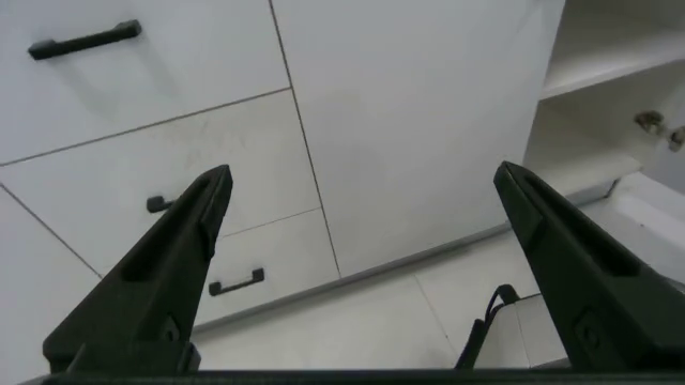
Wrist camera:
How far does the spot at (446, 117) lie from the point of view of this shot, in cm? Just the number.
54.4
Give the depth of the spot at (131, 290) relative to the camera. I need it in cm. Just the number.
7.4
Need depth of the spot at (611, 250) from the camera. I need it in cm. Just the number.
8.6
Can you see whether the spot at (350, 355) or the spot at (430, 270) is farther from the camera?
spot at (430, 270)
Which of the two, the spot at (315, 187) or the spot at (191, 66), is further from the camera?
spot at (315, 187)
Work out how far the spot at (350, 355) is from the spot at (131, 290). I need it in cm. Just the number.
71.8
